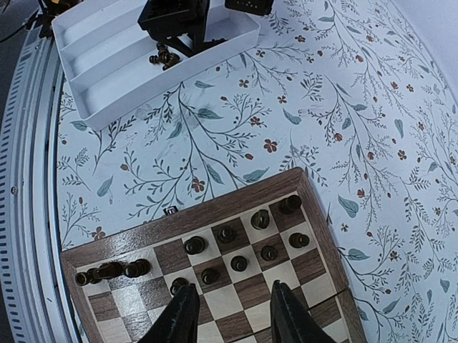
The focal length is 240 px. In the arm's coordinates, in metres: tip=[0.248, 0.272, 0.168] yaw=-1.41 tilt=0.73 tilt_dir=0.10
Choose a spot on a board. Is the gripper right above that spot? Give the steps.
Board: pixel (118, 309)
Going straight down, the gripper lands at: (225, 263)
Error right in the image: about -0.111 m
Error up in the image: about -0.053 m
Image right, in the arm's axes = (cos(yaw), sin(yaw)) = (cos(-1.41), sin(-1.41)) = (0.160, -0.987)
Image up, in the arm's axes = (-sin(yaw), cos(yaw)) = (0.987, 0.160)
Move = error right * image right + error up * image up = -0.111 * (0.160, -0.987) + (-0.053) * (0.987, 0.160) = (-0.070, 0.101) m
Target = tip + move = (0.248, 0.272) + (-0.070, 0.101) = (0.178, 0.373) m
Length of the move = sqrt((-0.070)^2 + 0.101^2) = 0.123 m
Lined up (within 0.02 m)? 0.123 >= 0.02, so no
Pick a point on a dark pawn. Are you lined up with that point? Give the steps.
Dark pawn: pixel (195, 246)
Going straight down, the gripper lands at: (225, 263)
Error right in the image: about -0.029 m
Error up in the image: about 0.018 m
Image right, in the arm's axes = (cos(yaw), sin(yaw)) = (cos(-1.41), sin(-1.41)) = (0.160, -0.987)
Image up, in the arm's axes = (-sin(yaw), cos(yaw)) = (0.987, 0.160)
Move = error right * image right + error up * image up = -0.029 * (0.160, -0.987) + 0.018 * (0.987, 0.160) = (0.013, 0.032) m
Target = tip + move = (0.248, 0.272) + (0.013, 0.032) = (0.261, 0.304) m
Length of the move = sqrt(0.013^2 + 0.032^2) = 0.035 m
Lined up (within 0.02 m)? 0.035 >= 0.02, so no
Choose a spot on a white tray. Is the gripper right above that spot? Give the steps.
White tray: pixel (105, 50)
Going straight down, the gripper lands at: (225, 263)
Error right in the image: about -0.184 m
Error up in the image: about 0.296 m
Image right, in the arm's axes = (cos(yaw), sin(yaw)) = (cos(-1.41), sin(-1.41)) = (0.160, -0.987)
Image up, in the arm's axes = (-sin(yaw), cos(yaw)) = (0.987, 0.160)
Move = error right * image right + error up * image up = -0.184 * (0.160, -0.987) + 0.296 * (0.987, 0.160) = (0.263, 0.229) m
Target = tip + move = (0.248, 0.272) + (0.263, 0.229) = (0.511, 0.501) m
Length of the move = sqrt(0.263^2 + 0.229^2) = 0.349 m
Lined up (within 0.02 m)? 0.349 >= 0.02, so no
